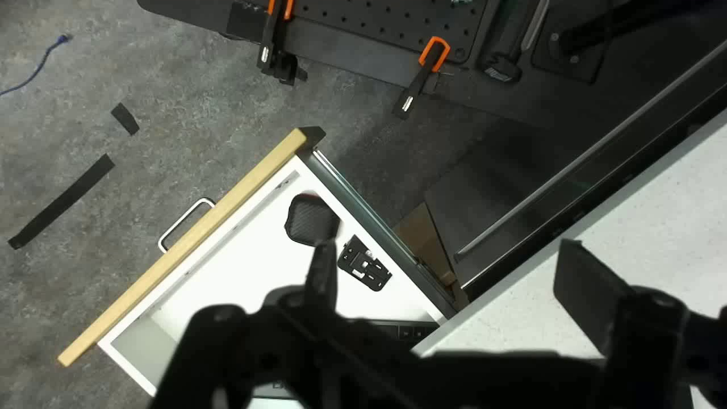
black bracket position in the image: (x=365, y=266)
the spot at pixel (x=269, y=39) distance from lens: 518 millimeters
can see the drawer: Yes
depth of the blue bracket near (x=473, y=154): No blue bracket in view
the spot at pixel (x=367, y=155) depth estimate: 1312 millimeters
countertop (x, y): (x=670, y=227)
